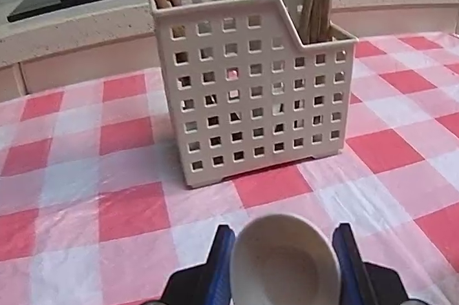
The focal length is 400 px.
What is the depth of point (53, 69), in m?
0.464
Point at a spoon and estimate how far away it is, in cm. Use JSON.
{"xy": [284, 273], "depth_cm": 11.5}
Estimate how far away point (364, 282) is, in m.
0.092
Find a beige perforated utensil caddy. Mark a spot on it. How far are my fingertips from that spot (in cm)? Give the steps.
Where the fingertips would meet: pixel (283, 243), depth ≈ 13.1 cm
Beige perforated utensil caddy: pixel (255, 98), depth ≈ 29.1 cm
Ahead = object depth − fingertip depth = 29.1 − 13.1 = 16.0 cm
Right of the fingertips ≈ -2.1 cm
Down from the fingertips ≈ -6.5 cm
Straight-line distance = √(ahead² + right² + down²) = √(16.0² + (-2.1)² + (-6.5)²) = 17.4 cm
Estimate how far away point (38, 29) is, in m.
0.413
